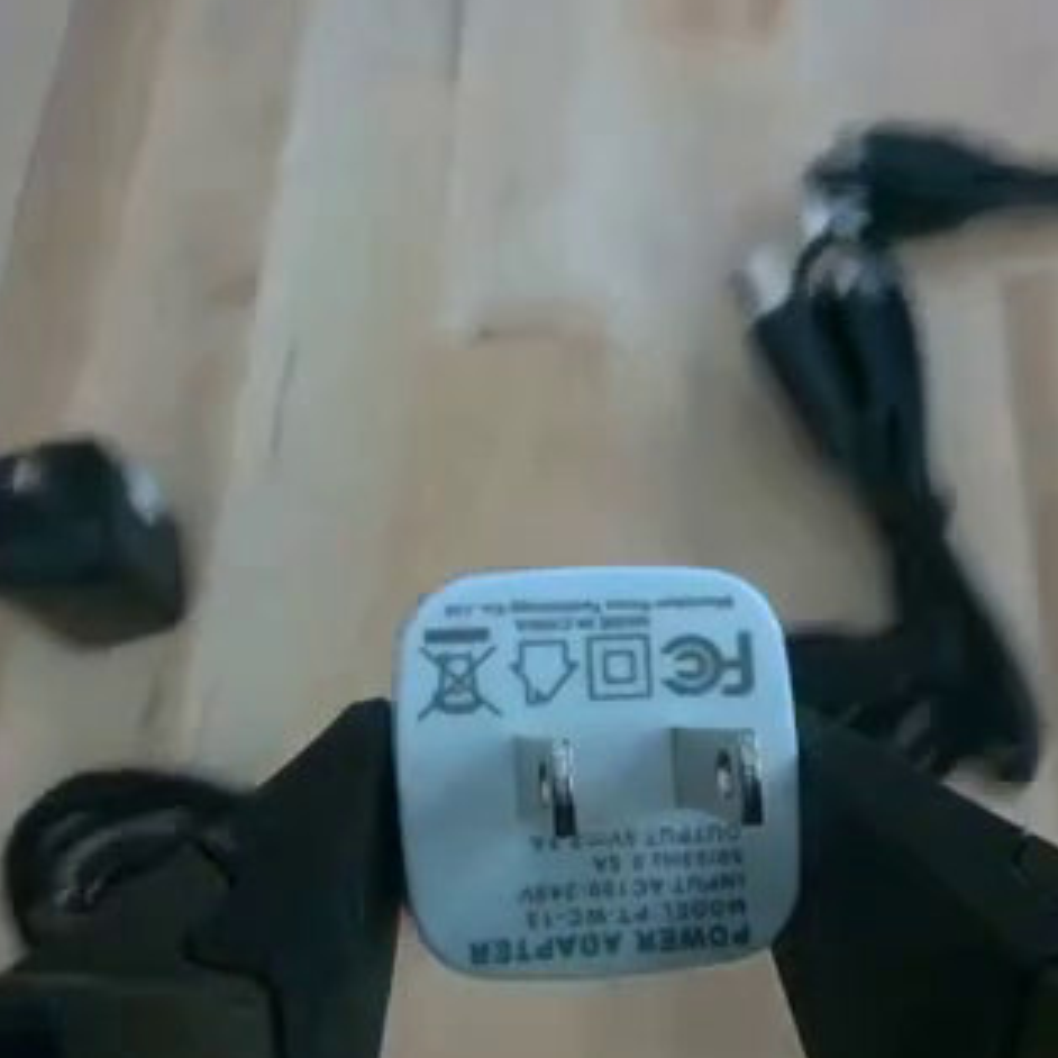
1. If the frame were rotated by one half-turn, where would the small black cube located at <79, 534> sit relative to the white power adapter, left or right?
Right
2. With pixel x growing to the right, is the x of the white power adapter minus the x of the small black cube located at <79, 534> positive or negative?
Positive
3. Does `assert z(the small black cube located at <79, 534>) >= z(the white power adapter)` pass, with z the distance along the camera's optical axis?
Yes
